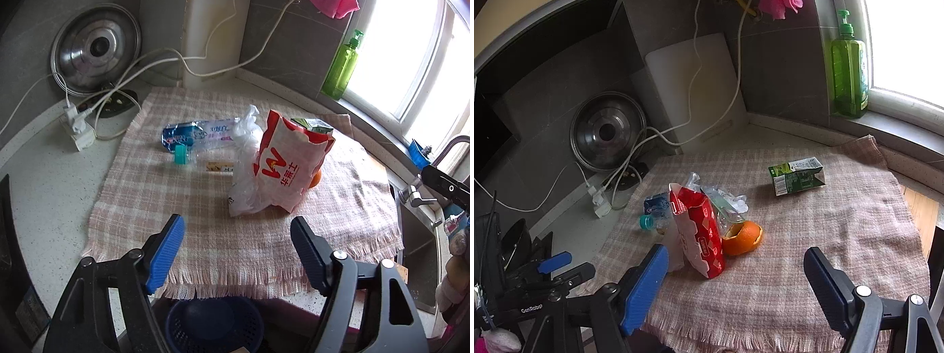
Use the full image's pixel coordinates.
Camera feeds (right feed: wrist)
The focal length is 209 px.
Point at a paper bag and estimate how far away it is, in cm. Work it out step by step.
Position in the image: (697, 232)
Opposite edges: (679, 234), (716, 223)
Apparent size = √((716 - 679)² + (234 - 223)²) = 39 px
True size ≈ 5.3 cm
Depth = focal length × true size / apparent size = 209 × 5.3 / 39 = 28.4 cm
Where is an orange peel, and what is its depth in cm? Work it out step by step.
Position in the image: (741, 238)
Opposite edges: (739, 221), (745, 253)
Apparent size = √((745 - 739)² + (253 - 221)²) = 33 px
True size ≈ 5.0 cm
Depth = focal length × true size / apparent size = 209 × 5.0 / 33 = 31.7 cm
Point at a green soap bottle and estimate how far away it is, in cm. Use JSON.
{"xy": [849, 66], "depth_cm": 39.8}
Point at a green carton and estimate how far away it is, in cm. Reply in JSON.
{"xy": [796, 176], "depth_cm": 39.7}
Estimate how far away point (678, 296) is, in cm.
29.9
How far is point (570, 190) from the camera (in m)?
0.632
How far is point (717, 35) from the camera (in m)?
0.536
